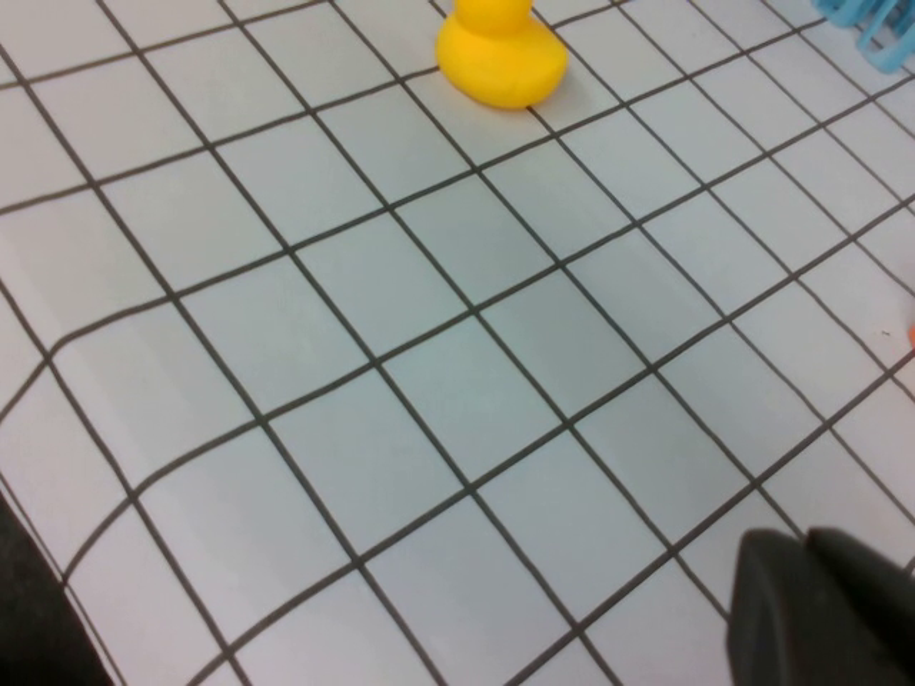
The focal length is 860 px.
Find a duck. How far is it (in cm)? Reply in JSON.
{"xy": [496, 53], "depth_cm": 31.4}
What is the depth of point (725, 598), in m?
0.249
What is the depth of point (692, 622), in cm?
24.3
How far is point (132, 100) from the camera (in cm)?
28.8
